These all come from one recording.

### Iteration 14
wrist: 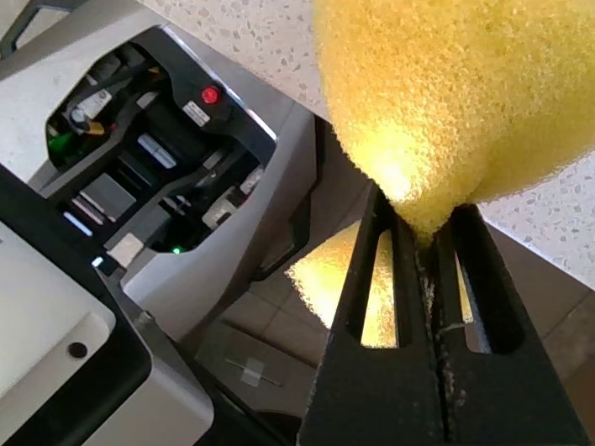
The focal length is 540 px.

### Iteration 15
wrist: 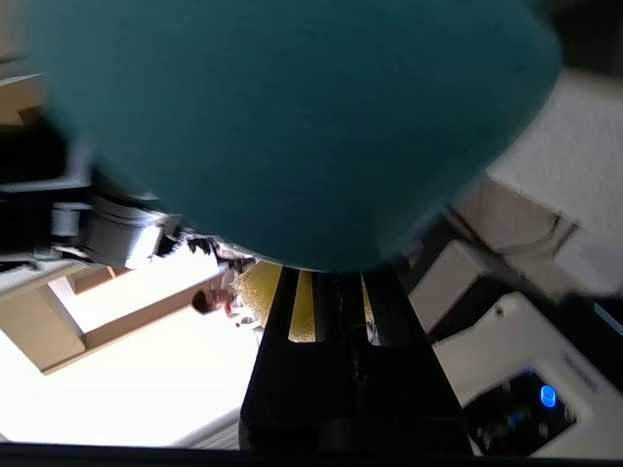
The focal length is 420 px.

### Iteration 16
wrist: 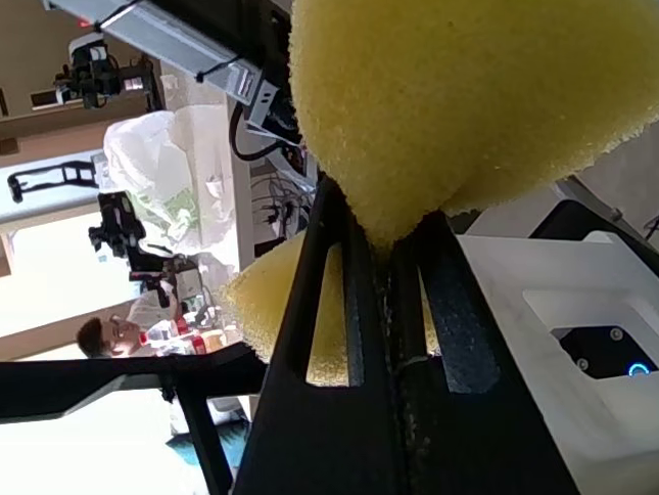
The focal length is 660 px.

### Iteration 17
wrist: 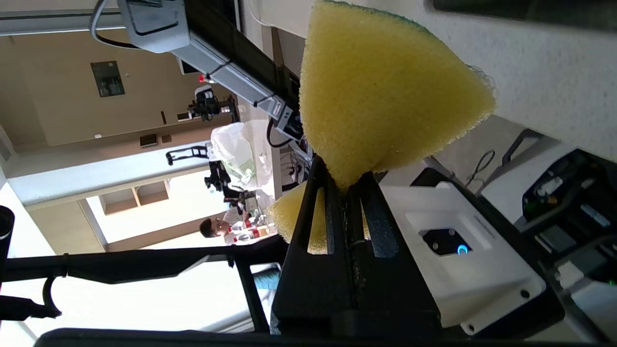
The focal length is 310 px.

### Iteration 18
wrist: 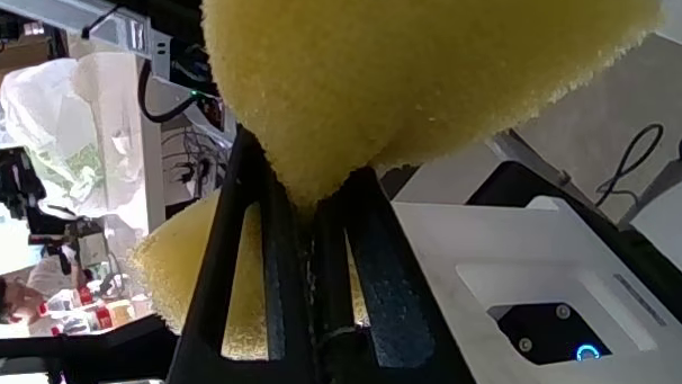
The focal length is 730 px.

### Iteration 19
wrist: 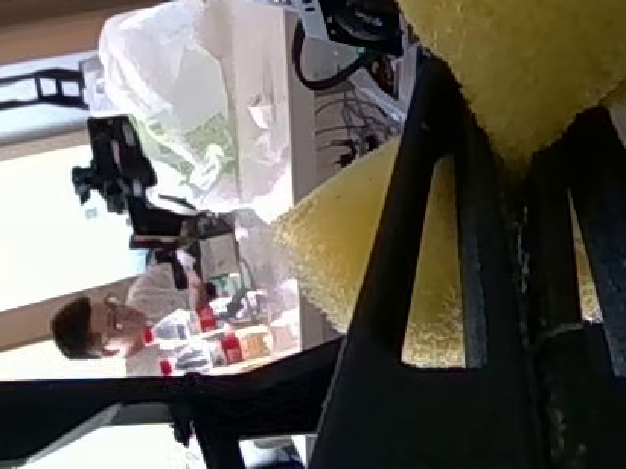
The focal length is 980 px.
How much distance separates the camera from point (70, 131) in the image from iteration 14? ~99.8 cm
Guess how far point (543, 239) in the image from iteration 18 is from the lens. ~45.8 cm
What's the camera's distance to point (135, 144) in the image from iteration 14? ~94.8 cm
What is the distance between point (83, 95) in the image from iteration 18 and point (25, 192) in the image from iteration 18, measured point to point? ~86.3 cm
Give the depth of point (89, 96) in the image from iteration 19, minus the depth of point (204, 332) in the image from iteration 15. -128.8 cm
